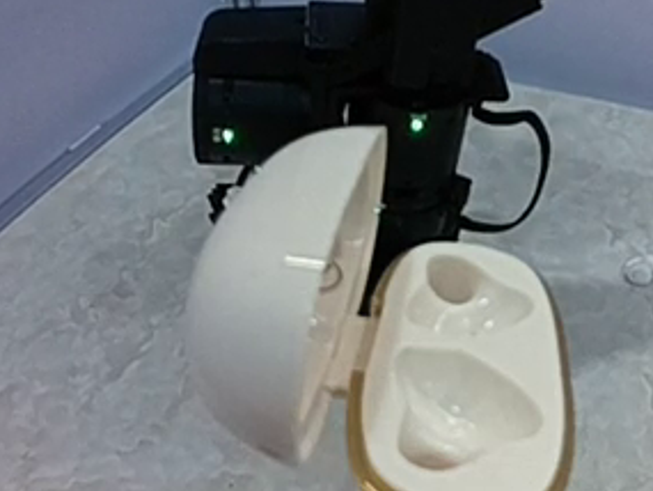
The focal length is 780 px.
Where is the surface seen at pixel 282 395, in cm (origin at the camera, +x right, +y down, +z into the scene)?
(-0.5, 1.5, 7.8)

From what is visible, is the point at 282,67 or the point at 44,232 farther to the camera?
the point at 44,232

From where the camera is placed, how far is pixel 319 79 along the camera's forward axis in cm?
32.0

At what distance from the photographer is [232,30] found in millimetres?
325

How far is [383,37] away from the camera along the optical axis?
0.305 metres

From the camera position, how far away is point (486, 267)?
99 mm

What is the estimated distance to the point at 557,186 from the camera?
60.1 centimetres

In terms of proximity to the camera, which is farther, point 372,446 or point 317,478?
point 317,478

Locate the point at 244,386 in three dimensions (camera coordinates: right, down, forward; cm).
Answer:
(-0.9, 1.5, 8.0)

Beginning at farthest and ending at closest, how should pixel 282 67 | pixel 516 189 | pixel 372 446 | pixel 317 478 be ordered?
pixel 516 189 → pixel 317 478 → pixel 282 67 → pixel 372 446

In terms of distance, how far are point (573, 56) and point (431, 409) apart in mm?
748

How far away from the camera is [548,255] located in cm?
54.2

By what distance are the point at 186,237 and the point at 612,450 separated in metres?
0.341

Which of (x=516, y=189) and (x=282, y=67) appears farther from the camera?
(x=516, y=189)

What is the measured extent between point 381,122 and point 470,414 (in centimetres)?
26.2

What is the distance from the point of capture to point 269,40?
0.320m

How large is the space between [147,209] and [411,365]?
1.823 ft

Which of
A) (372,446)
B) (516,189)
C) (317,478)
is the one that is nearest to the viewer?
(372,446)

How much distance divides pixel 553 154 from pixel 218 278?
23.41 inches

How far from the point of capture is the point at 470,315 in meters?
0.092

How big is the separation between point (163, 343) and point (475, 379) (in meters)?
0.445

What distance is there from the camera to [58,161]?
0.685 m

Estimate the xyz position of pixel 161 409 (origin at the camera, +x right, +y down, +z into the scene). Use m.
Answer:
(-0.101, 0.100, 0.465)
